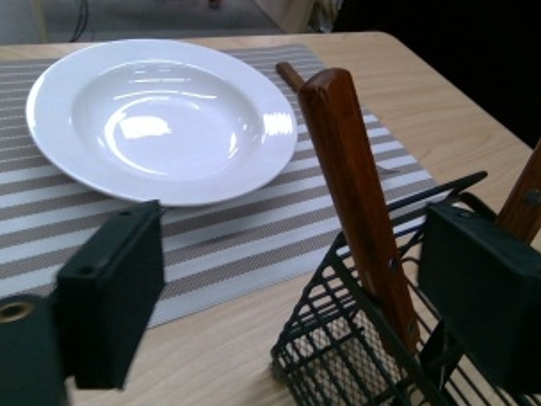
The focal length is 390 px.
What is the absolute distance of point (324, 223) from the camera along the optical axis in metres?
0.32

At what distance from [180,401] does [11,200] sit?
179mm

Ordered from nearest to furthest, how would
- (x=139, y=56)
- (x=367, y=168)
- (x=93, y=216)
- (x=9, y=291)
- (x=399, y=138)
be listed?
(x=367, y=168) < (x=9, y=291) < (x=93, y=216) < (x=139, y=56) < (x=399, y=138)

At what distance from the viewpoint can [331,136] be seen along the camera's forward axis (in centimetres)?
10.7

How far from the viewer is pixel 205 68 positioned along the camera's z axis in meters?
0.37

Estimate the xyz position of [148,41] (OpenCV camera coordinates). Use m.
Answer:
(-0.113, -0.150, 0.355)

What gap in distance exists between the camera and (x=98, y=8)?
5.731 ft

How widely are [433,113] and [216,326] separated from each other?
1.246 feet

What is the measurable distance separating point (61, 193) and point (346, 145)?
0.786 ft

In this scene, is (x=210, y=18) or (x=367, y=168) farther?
(x=210, y=18)

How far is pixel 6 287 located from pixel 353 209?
0.707ft

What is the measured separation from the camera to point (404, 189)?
14.41 inches

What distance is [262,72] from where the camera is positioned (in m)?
0.45

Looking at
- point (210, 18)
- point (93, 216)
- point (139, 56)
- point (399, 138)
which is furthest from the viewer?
point (210, 18)

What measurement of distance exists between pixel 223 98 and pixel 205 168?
0.09 m

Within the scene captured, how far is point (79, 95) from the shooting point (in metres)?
0.31

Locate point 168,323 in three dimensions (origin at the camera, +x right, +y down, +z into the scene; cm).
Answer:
(-6.2, 7.3, 23.2)

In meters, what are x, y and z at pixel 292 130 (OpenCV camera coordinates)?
(0.018, -0.061, 0.326)

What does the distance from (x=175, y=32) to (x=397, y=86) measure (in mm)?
1521

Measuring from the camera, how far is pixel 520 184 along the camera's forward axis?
15.6cm

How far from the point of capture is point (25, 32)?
1.50 metres

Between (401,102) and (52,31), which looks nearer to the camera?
(401,102)

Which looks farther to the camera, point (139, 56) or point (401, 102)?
point (401, 102)
